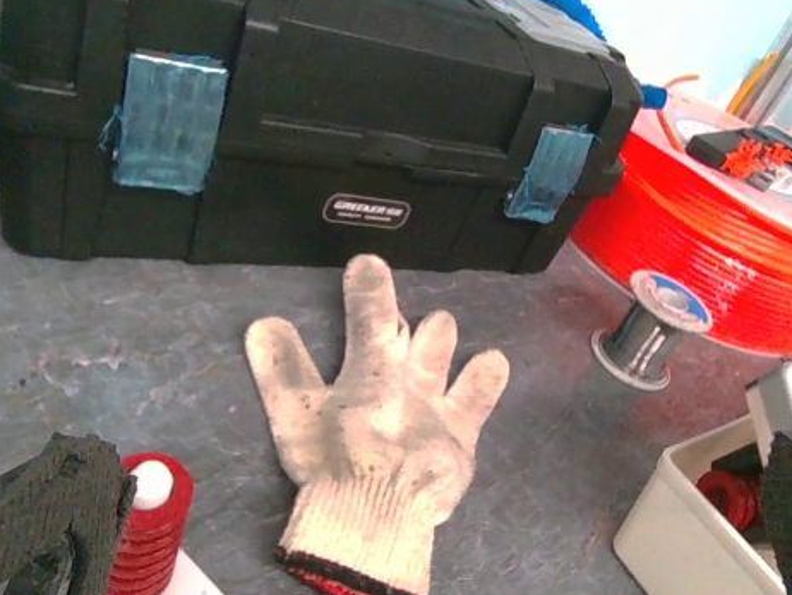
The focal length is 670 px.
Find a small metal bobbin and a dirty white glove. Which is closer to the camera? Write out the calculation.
Small metal bobbin: pixel (667, 311), depth ≈ 46.2 cm
Dirty white glove: pixel (378, 443), depth ≈ 31.9 cm
Compare the depths: 31.9 < 46.2
Closer to the camera: dirty white glove
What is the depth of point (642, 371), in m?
0.496
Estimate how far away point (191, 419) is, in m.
0.334
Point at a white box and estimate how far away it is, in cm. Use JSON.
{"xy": [717, 585], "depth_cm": 30.1}
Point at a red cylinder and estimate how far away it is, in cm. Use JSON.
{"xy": [141, 575], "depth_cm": 23.1}
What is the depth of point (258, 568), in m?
0.283
